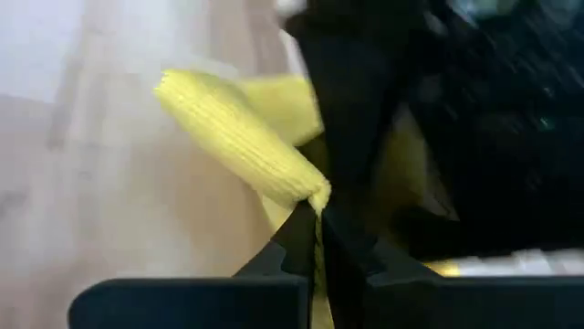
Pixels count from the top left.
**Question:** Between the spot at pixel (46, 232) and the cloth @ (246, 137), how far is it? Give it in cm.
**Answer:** 8.6 cm

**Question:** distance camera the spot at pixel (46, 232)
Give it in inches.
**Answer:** 4.4 in

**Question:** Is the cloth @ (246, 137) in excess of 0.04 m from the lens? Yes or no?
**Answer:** Yes

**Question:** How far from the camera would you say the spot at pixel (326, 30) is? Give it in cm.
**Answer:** 10.7 cm

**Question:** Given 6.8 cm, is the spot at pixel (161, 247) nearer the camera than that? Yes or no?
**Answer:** No

